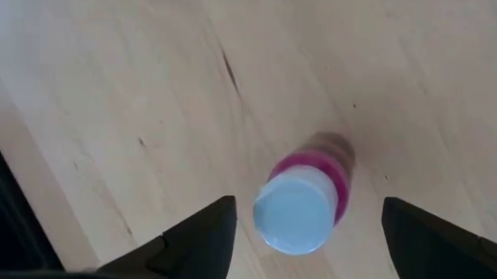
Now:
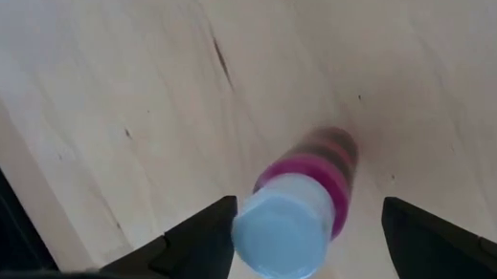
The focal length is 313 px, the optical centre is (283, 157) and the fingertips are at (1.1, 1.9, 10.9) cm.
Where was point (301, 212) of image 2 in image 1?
[312, 193]
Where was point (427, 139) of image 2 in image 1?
[416, 143]
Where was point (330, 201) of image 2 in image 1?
[335, 190]
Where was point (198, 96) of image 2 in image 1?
[208, 105]
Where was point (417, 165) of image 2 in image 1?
[408, 167]
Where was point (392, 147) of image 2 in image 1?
[385, 150]
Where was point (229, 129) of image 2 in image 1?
[236, 135]
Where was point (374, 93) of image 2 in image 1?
[368, 102]
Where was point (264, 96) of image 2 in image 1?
[269, 104]
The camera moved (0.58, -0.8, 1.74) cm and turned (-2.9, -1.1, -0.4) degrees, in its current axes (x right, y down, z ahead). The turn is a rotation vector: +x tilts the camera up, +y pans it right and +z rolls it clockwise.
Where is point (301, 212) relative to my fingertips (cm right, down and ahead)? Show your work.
In image 1: (312, 193)
Lens distortion: small
With the camera's turn undone = (312, 193) rotated by (2.9, 1.1, 0.4) degrees = (318, 177)
Shift in y = 177 - 212 = -35 px
Pixels from centre = 177 - 157 = 20 px
Depth = (focal length * move down - pixels from centre * move ahead) / shift = (313 * (-0.8) - 20 * 1.74) / (-35) = (-250.4 - 34.8) / (-35) = -285.2 / (-35) = 8.1 cm
Right of the camera = (x - centre x) * depth / focal length = (301 - 283) * 8.1 / 313 = 0.5 cm
Down from the camera = (y - centre y) * depth / focal length = (212 - 157) * 8.1 / 313 = 1.4 cm
From the fingertips = (right, down, depth) - fingertips = (0.5, 1.4, 8.1) - (1.1, 1.9, 10.9) = (-0.6, -0.5, -2.8) cm
Between the fingers? maybe
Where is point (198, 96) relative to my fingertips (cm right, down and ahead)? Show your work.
In image 1: (208, 105)
Lens distortion: small
With the camera's turn undone = (208, 105) rotated by (2.9, 1.1, 0.4) degrees = (214, 88)
Shift in x = 214 - 198 = 16 px
Pixels from centre = 214 - 283 = -69 px
Depth = (focal length * move right - pixels from centre * move ahead) / shift = (313 * 0.58 - (-69) * 1.74) / 16 = (181.54 - (-120.06)) / 16 = 301.6 / 16 = 18.9 cm
Right of the camera = (x - centre x) * depth / focal length = (198 - 283) * 18.9 / 313 = -5.1 cm
Down from the camera = (y - centre y) * depth / focal length = (96 - 157) * 18.9 / 313 = -3.7 cm
From the fingertips = (right, down, depth) - fingertips = (-5.1, -3.7, 18.9) - (1.1, 1.9, 10.9) = (-6.2, -5.6, 8.0) cm
Between the fingers? no
